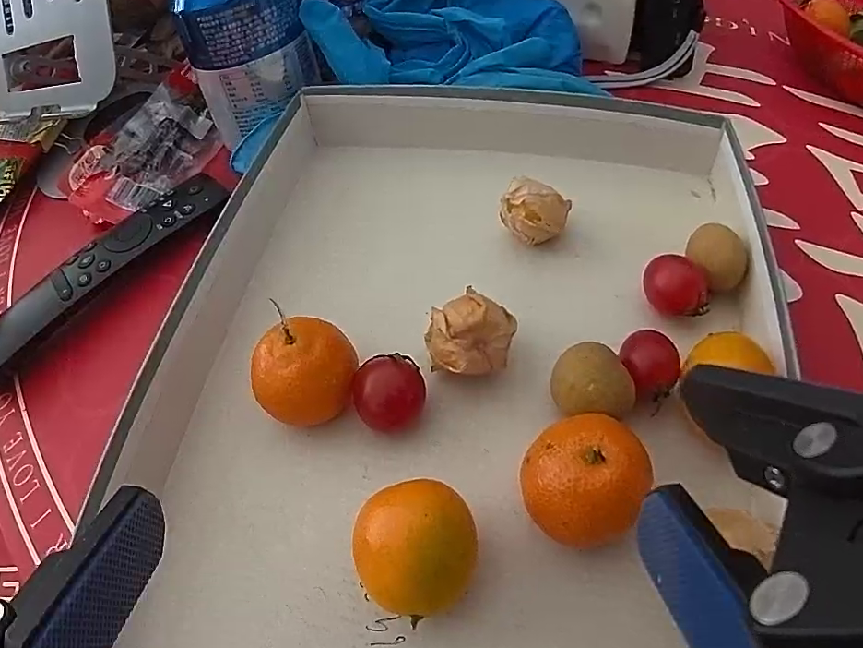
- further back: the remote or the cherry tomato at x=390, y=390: The remote
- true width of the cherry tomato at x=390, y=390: 0.023m
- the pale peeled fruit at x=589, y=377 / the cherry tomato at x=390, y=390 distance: 0.061m
